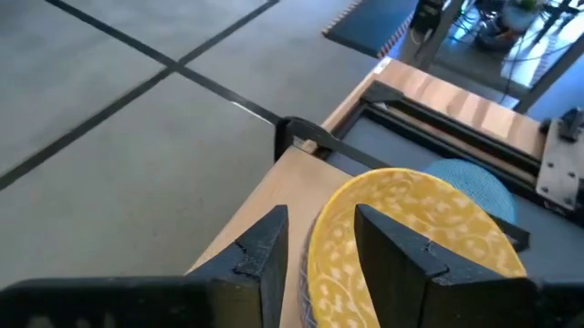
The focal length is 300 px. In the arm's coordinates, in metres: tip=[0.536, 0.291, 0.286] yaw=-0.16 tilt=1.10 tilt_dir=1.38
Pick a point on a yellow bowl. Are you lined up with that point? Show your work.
Yellow bowl: pixel (411, 195)
Going straight down, the gripper lands at: (301, 314)
Error right in the image ≈ 0.066 m
Error up in the image ≈ 0.051 m
Image right, in the arm's axes = (cos(yaw), sin(yaw)) = (cos(-0.16), sin(-0.16)) = (0.987, -0.159)
Image up, in the arm's axes = (-sin(yaw), cos(yaw)) = (0.159, 0.987)
Move = error right × image right + error up × image up = 0.066 × (0.987, -0.159) + 0.051 × (0.159, 0.987) = (0.073, 0.040) m
New position = tip + move = (0.536, 0.291) + (0.073, 0.040) = (0.609, 0.331) m
Distance to move = √(0.073² + 0.040²) = 0.083 m
Lined up (within 0.02 m)? 0.083 ≥ 0.02, so no
